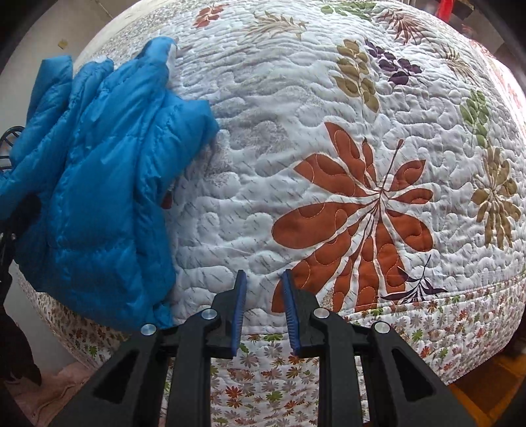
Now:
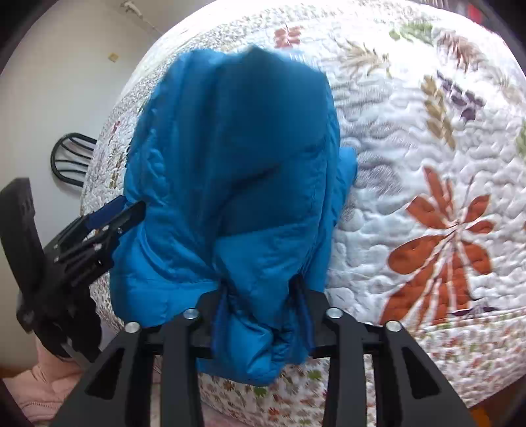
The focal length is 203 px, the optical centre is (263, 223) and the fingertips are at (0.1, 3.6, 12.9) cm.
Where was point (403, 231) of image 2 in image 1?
[291, 194]
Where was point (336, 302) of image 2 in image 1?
[214, 284]
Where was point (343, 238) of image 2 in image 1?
[215, 207]
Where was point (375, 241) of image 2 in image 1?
[254, 208]
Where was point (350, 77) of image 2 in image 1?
[252, 42]
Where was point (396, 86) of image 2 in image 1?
[303, 47]
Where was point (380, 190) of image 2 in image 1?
[260, 149]
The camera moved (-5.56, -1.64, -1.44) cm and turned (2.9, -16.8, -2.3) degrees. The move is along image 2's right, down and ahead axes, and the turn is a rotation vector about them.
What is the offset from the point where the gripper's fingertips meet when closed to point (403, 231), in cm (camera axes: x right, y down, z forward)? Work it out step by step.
Match in image 1: (291, 194)
Lens distortion: too large to triangulate
Estimated depth ~ 13.0 cm
Right of the camera ~ 10.9 cm
Down from the camera ~ 0.6 cm
Offset = (right, down, depth) - fingertips = (10.9, 0.6, 13.0) - (0.1, 3.6, 12.9) = (10.8, -3.0, 0.1) cm
Between the fingers? no
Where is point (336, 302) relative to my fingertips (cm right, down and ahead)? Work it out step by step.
Match in image 1: (214, 284)
Lens distortion: too large to triangulate
Estimated depth ~ 14.5 cm
Right of the camera ~ 5.9 cm
Down from the camera ~ 6.3 cm
Offset = (right, down, depth) - fingertips = (5.9, 6.3, 14.5) - (0.1, 3.6, 12.9) = (5.8, 2.7, 1.6) cm
Between the fingers? no
